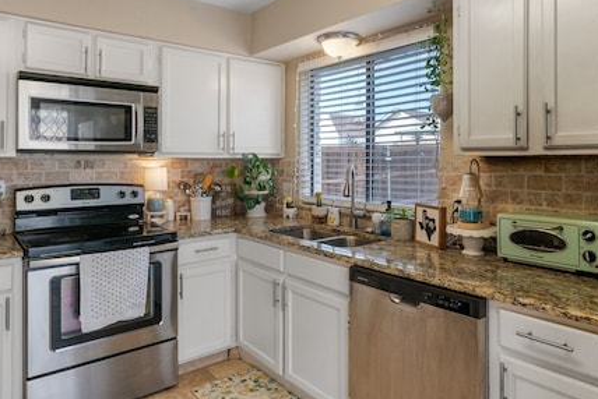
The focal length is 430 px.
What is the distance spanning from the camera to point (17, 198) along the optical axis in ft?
8.22

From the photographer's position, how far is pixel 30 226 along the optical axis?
2572mm

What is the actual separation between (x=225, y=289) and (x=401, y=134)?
1.53 m

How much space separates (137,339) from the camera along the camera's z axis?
2.49m

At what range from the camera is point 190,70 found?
2.98 meters

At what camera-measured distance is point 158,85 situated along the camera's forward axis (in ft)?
9.32

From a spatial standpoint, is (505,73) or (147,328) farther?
(147,328)

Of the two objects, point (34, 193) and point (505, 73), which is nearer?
point (505, 73)

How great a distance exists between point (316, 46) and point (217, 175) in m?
1.30

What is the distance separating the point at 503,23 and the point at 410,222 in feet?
3.63

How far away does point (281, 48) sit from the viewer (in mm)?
3049

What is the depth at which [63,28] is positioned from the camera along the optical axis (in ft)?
8.08

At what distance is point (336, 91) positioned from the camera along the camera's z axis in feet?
10.3

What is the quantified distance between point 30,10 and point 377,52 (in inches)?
83.1

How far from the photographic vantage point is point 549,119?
170 cm

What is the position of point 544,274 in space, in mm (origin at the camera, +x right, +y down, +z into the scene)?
(973, 291, 1740)

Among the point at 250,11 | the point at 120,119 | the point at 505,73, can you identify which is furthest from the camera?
the point at 250,11

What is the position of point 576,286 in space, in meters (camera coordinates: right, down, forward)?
(0.99, 0.31, 1.56)

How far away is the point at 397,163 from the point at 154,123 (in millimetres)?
1616

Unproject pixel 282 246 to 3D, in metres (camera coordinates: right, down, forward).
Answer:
(-0.09, 0.26, 2.47)

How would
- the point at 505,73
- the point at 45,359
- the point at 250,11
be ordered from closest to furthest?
the point at 505,73 → the point at 45,359 → the point at 250,11

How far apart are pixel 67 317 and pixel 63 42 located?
159 cm
